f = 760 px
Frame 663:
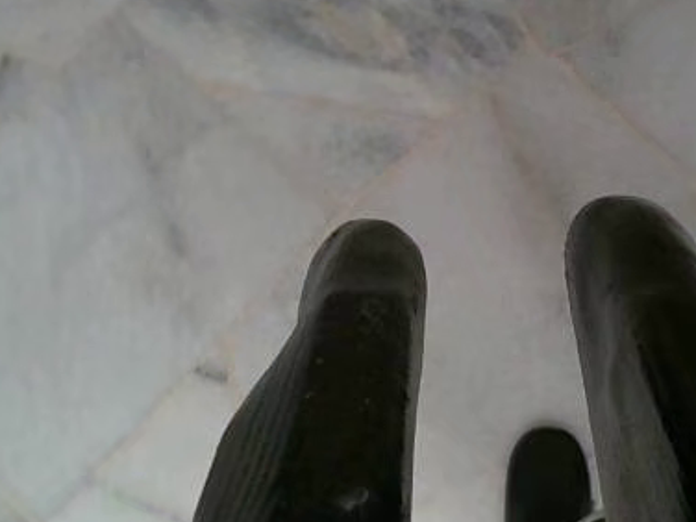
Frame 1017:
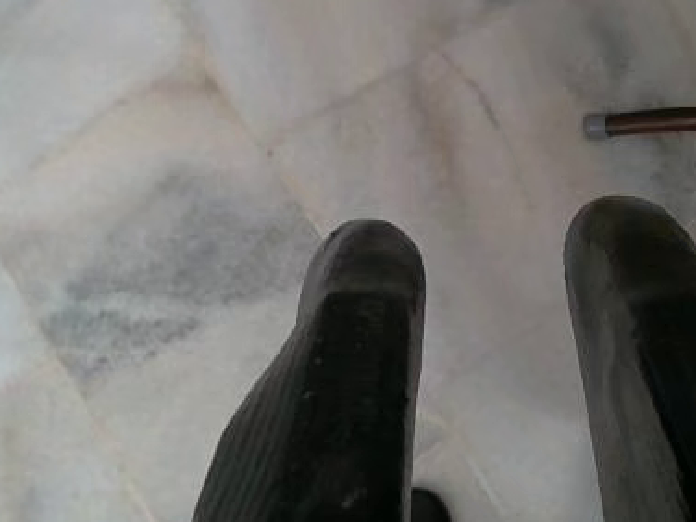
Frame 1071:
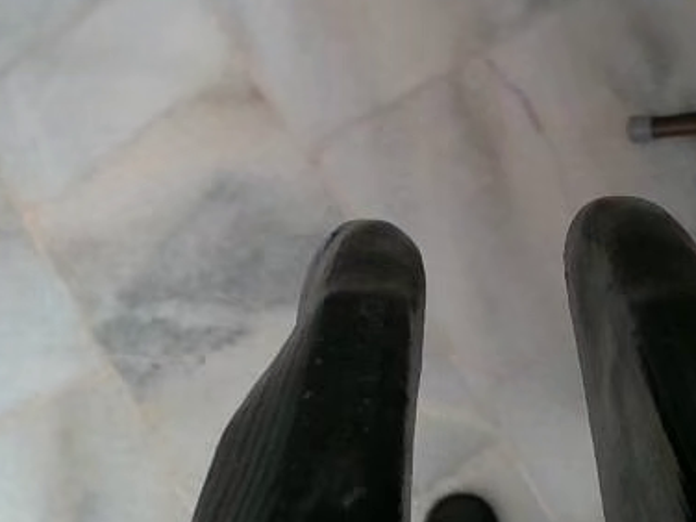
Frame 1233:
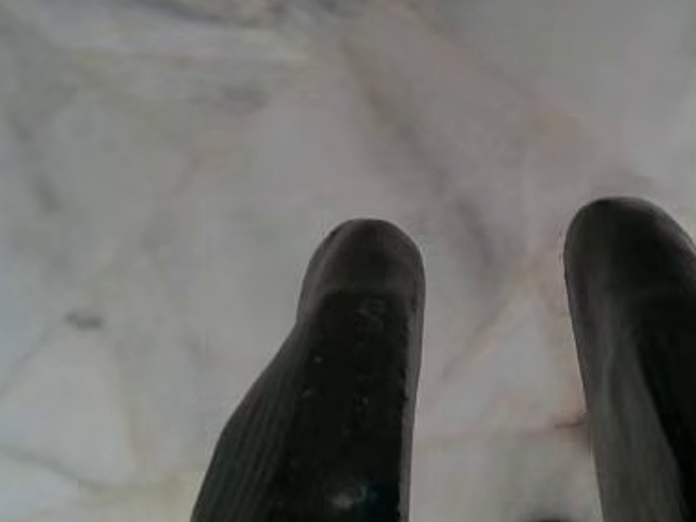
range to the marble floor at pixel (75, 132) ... 78.7 centimetres.
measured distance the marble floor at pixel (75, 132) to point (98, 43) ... 10.1 centimetres.
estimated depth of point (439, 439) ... 63.3 centimetres.
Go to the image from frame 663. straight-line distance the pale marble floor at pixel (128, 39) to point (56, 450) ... 38.8 centimetres.
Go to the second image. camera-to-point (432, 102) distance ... 71.5 centimetres.
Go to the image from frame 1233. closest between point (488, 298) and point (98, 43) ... Point (488, 298).
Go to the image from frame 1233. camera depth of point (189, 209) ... 72.5 centimetres.
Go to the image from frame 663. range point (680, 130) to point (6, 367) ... 64.6 centimetres.
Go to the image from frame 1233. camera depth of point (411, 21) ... 74.8 centimetres.
